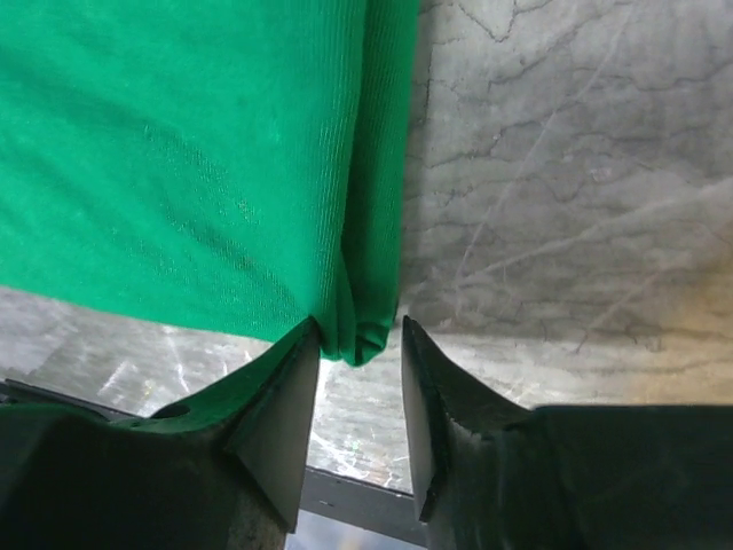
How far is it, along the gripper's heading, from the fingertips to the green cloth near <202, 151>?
0.014 m
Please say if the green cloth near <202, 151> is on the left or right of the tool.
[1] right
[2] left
2
